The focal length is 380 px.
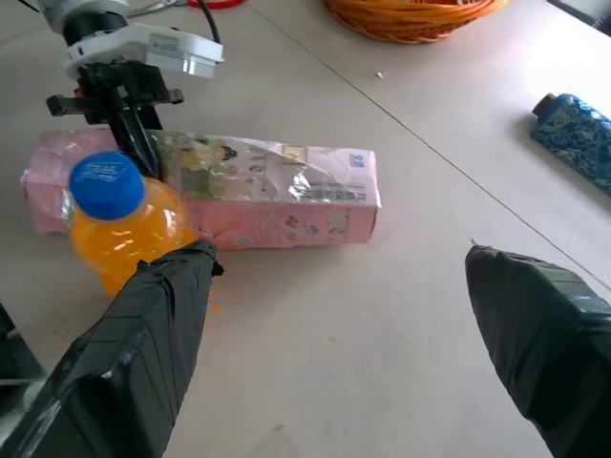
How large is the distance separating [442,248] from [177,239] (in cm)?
23.4

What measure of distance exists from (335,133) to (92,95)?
224 mm

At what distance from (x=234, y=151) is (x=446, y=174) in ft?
0.722

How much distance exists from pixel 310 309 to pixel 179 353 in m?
0.227

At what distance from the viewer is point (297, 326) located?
289 mm

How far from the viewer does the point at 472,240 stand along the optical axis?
0.346 meters

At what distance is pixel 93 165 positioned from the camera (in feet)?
0.563

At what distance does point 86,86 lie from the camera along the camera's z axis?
26.1 cm

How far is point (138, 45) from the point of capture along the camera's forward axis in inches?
9.68

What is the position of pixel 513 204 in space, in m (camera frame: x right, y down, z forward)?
(0.211, -0.025, 0.372)

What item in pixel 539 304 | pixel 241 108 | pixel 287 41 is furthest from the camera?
pixel 287 41

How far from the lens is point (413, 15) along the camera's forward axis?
392 mm

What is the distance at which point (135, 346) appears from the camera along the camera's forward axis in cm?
6.1

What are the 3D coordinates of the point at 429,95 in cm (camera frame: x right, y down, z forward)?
(14.8, -15.4, 43.3)

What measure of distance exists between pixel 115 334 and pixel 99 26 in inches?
11.02

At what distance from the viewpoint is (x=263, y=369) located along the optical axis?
272 mm

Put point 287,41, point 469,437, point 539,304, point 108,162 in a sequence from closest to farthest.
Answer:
1. point 539,304
2. point 108,162
3. point 469,437
4. point 287,41

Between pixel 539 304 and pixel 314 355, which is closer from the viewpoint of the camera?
pixel 539 304

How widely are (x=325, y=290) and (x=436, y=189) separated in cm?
15.9

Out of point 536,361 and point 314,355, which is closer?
point 536,361

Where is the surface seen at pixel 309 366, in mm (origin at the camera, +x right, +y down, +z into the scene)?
(6, 101, 276)

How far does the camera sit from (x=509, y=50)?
487 mm

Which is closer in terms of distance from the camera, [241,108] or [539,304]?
[539,304]
